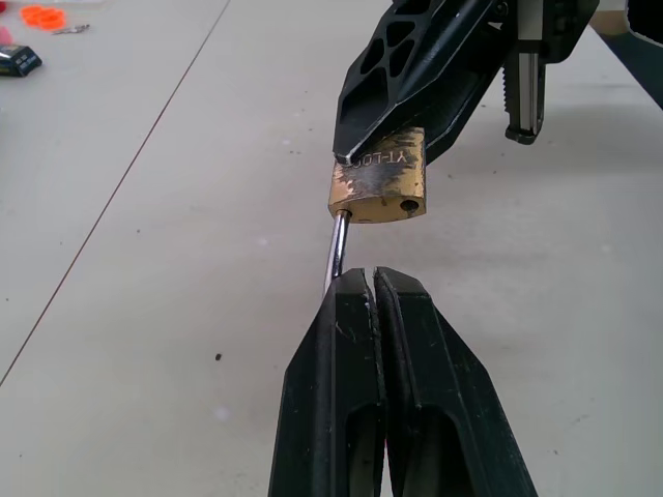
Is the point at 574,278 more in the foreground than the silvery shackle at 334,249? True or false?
false
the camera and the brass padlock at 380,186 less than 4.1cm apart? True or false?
false
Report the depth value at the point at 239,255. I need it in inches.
Somewhere near 8.6in.
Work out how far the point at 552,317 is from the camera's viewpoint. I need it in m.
Estimated at 0.191m.
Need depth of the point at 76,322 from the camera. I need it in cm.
Around 19.5cm.
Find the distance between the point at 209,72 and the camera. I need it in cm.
Depth: 34.4cm.
